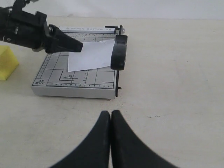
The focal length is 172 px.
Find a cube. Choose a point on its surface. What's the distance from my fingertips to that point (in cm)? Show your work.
Where the fingertips would meet: pixel (110, 122), depth ≈ 12.0 cm
Cube: pixel (6, 63), depth ≈ 41.7 cm
Forward = object depth − fingertip depth = 41.7 − 12.0 = 29.7 cm
Right of the fingertips ≈ -25.0 cm
Down from the fingertips ≈ -6.4 cm
Straight-line distance = √(forward² + right² + down²) = √(29.7² + (-25.0)² + (-6.4)²) = 39.3 cm
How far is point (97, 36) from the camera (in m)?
0.483
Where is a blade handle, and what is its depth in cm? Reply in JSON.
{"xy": [119, 53], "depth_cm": 23.0}
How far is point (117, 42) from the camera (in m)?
0.257
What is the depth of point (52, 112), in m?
0.361
